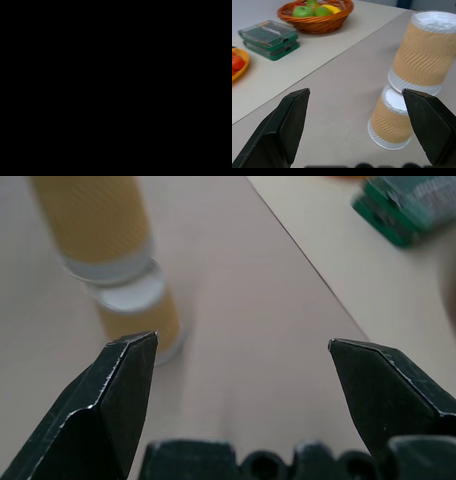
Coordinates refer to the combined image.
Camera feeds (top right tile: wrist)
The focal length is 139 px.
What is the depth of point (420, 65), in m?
0.142
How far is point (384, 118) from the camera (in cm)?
17.7
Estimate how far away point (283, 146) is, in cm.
6.2
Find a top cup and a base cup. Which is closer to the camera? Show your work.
Top cup: pixel (423, 57), depth ≈ 13.6 cm
Base cup: pixel (391, 119), depth ≈ 17.1 cm
Compare the depths: 13.6 < 17.1
Closer: top cup
